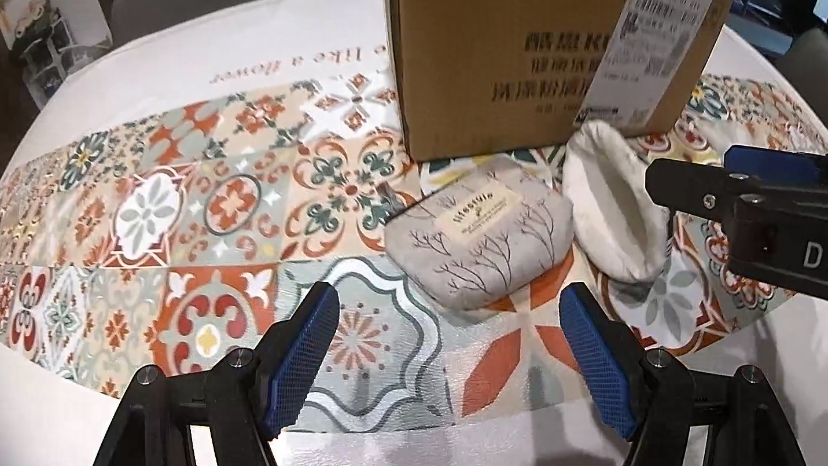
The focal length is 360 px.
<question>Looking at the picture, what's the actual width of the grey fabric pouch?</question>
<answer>Approximately 91 mm.</answer>
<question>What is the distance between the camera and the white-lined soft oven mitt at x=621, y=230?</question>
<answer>Approximately 181 mm.</answer>
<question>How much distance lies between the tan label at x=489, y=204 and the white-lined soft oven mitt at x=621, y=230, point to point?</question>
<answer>Approximately 77 mm.</answer>
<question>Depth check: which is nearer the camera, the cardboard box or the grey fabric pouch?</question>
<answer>The cardboard box.</answer>
